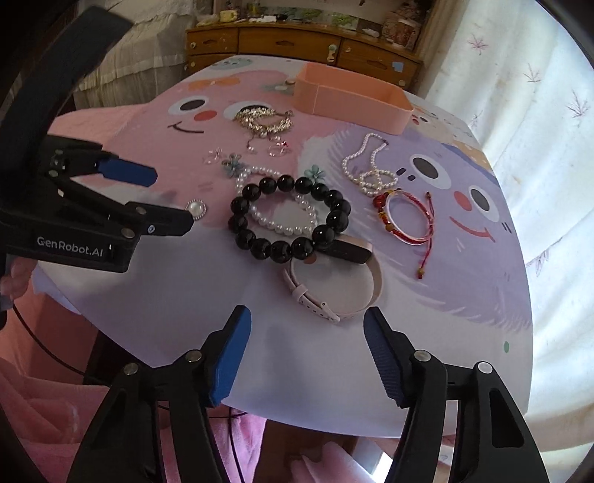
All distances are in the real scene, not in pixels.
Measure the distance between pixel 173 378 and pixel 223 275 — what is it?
0.337 ft

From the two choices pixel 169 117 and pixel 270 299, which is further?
pixel 169 117

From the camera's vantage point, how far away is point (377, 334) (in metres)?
0.09

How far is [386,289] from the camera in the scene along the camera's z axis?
6.74 inches

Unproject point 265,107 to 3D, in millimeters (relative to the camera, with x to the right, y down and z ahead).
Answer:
(-60, -213, 275)

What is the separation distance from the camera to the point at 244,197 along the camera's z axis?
179 mm

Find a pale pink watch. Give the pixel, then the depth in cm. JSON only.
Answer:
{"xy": [334, 281], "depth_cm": 16.8}

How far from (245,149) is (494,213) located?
1.151 feet

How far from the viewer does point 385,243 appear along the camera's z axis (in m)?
0.19

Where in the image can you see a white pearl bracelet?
(285, 223)

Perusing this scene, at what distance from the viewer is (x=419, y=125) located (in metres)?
0.33

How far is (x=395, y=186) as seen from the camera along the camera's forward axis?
0.750ft

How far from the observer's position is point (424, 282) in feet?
0.59

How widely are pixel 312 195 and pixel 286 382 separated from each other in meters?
0.14

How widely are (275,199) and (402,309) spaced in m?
0.14

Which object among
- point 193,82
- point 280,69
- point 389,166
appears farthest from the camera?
point 280,69

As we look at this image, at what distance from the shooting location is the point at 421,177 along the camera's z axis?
246mm

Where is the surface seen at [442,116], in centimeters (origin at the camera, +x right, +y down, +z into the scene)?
(32.0, -33.0, 39.4)

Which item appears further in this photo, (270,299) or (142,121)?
(142,121)
